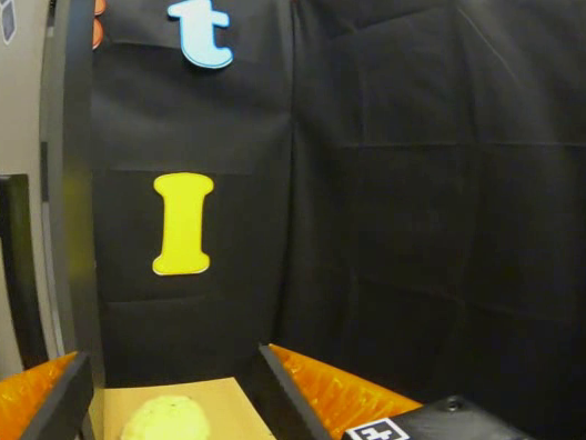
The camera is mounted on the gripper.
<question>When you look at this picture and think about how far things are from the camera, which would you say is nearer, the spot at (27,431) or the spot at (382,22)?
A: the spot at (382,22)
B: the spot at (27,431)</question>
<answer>B</answer>
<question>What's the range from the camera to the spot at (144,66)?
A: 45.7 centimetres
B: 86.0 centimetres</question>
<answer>B</answer>
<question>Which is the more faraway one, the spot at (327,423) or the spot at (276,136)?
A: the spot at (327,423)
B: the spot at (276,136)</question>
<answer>B</answer>
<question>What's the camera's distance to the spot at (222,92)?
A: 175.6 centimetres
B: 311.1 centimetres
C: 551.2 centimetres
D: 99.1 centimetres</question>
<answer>D</answer>
